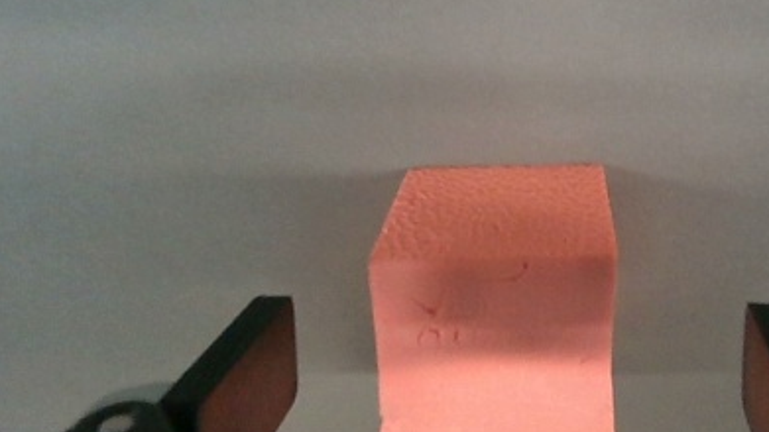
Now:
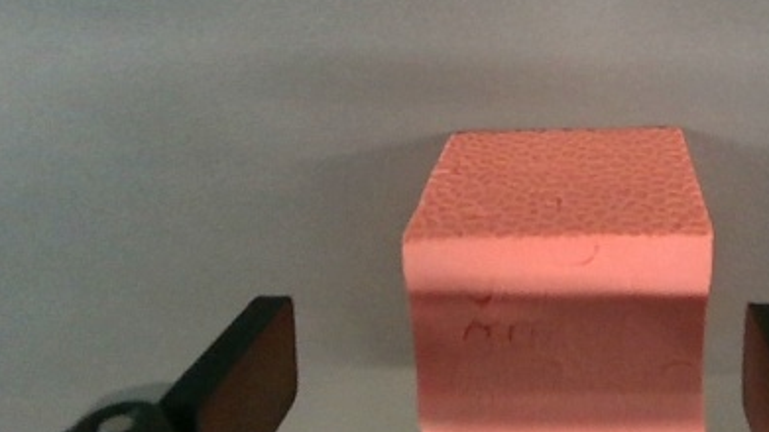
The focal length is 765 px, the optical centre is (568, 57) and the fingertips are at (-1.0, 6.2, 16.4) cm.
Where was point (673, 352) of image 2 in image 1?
[587, 352]
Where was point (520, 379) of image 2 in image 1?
[463, 375]
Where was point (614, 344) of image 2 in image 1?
[540, 345]
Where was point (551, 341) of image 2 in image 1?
[489, 343]
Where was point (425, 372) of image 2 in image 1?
[385, 370]
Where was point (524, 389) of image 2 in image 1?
[466, 384]
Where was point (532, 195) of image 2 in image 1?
[474, 222]
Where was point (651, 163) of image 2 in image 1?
[575, 196]
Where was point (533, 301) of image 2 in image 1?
[474, 310]
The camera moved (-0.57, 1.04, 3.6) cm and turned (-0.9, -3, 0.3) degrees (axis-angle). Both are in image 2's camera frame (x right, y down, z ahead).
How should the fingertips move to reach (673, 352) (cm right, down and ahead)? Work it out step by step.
Match in image 1: (587, 352)
Lens distortion: small
Without the rotation = (587, 352) rotated by (0.9, 3, -0.3) degrees = (628, 339)
Parallax in x = 628 - 673 = -45 px
Pixels from centre = 628 - 568 = 60 px
Depth = (focal length · move right - pixels from centre · move ahead) / parallax = (765 · (-0.57) - 60 · 3.6) / (-45) = (-436.05 - 216) / (-45) = -652.05 / (-45) = 14.5 cm
Right of the camera = (x - centre x) · depth / focal length = (673 - 568) · 14.5 / 765 = 2.0 cm
Down from the camera = (y - centre y) · depth / focal length = (352 - 57) · 14.5 / 765 = 5.6 cm
Offset = (right, down, depth) - fingertips = (2.0, 5.6, 14.5) - (-1.0, 6.2, 16.4) = (3.0, -0.6, -1.9) cm
Would closing now pinch that exact spot? maybe
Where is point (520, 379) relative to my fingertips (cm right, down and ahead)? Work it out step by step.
Match in image 1: (463, 375)
Lens distortion: small
Without the rotation = (463, 375) rotated by (0.9, 3, -0.3) degrees = (506, 360)
Parallax in y = 360 - 379 = -19 px
Pixels from centre = 360 - 57 = 303 px
Depth = (focal length · move down - pixels from centre · move ahead) / parallax = (765 · 1.04 - 303 · 3.6) / (-19) = (795.6 - 1090.8) / (-19) = -295.2 / (-19) = 15.5 cm
Right of the camera = (x - centre x) · depth / focal length = (520 - 568) · 15.5 / 765 = -1.0 cm
Down from the camera = (y - centre y) · depth / focal length = (379 - 57) · 15.5 / 765 = 6.5 cm
Offset = (right, down, depth) - fingertips = (-1.0, 6.5, 15.5) - (-1.0, 6.2, 16.4) = (0.0, 0.3, -0.9) cm
Would closing now pinch that exact spot? yes
